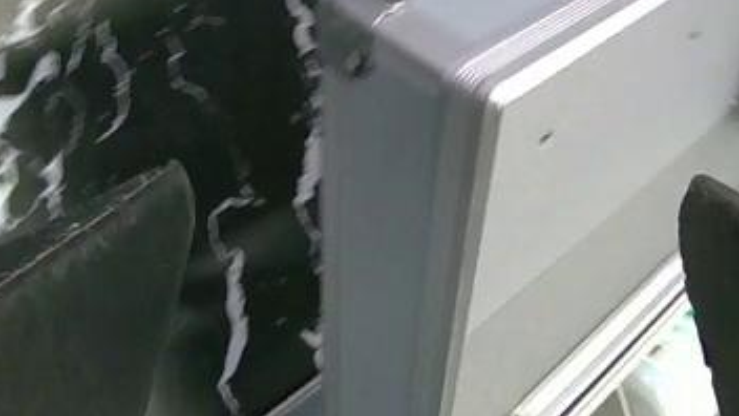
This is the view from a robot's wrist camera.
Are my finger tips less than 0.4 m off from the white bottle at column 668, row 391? yes
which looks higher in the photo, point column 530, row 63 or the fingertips In the photo, point column 530, row 63 appears higher than the fingertips.
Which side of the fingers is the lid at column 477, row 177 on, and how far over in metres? It's 0.008 m to the right.
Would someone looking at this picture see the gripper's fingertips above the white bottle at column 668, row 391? Yes.
